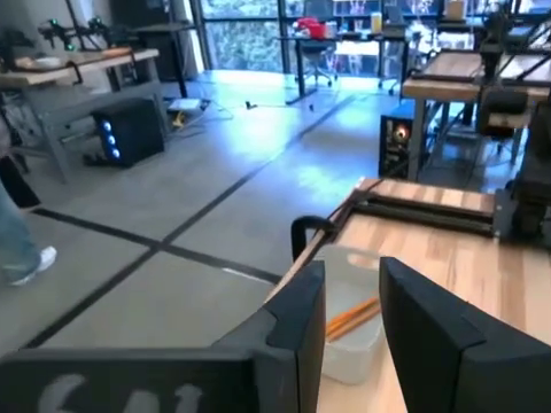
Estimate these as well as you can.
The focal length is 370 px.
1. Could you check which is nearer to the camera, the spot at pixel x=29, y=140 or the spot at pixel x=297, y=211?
spot at pixel x=297, y=211
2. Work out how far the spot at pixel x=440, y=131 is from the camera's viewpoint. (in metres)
2.88
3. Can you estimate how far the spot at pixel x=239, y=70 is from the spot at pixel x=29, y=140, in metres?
2.87
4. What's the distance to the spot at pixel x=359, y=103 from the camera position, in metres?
4.51
